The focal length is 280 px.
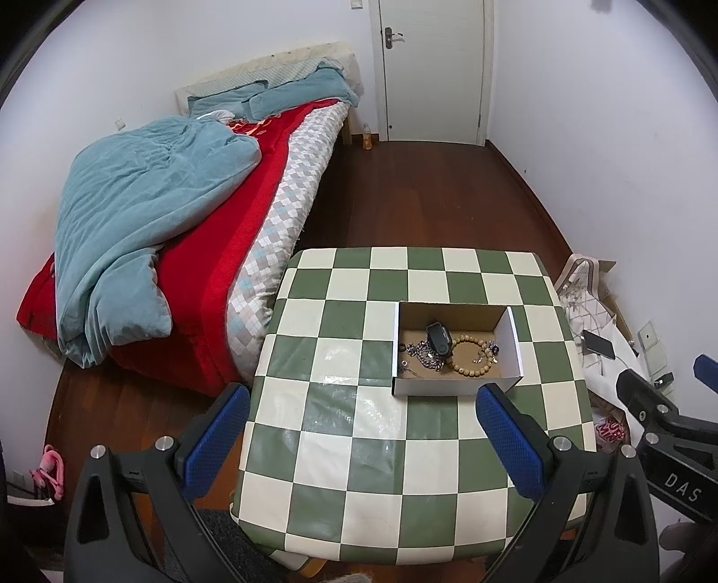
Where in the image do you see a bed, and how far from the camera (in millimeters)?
(251, 215), 641 millimeters

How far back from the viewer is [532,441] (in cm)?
6.8

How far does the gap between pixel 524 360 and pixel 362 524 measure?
1.185ft

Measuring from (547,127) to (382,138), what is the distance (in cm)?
142.3

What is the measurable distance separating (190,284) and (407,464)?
0.519m

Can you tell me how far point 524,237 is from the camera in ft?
4.107

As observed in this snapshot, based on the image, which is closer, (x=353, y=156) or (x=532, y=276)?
(x=532, y=276)

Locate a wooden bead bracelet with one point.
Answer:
(471,357)

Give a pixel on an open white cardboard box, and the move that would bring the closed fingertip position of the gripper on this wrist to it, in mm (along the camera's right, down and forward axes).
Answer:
(512, 345), offset (221, 26, 226)

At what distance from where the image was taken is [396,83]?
5.381 feet

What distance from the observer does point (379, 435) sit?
35.8cm

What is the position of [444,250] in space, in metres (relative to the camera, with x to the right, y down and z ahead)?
(0.178, -0.115, 0.567)

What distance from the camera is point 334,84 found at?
1.454m

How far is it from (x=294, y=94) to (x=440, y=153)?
1.203 metres

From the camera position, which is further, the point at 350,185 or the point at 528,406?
the point at 350,185

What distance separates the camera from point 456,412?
367mm

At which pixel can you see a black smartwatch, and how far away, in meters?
(439, 339), 0.385 meters

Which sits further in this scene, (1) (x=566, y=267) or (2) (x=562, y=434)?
(1) (x=566, y=267)

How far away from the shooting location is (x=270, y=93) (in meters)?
1.473

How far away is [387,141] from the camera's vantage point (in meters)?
2.096

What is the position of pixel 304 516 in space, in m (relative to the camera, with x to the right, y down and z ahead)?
(-0.078, 0.291, 0.288)

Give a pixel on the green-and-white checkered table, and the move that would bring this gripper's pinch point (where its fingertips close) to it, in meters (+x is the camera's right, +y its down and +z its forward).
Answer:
[355, 431], offset (-0.009, 0.147, 0.234)
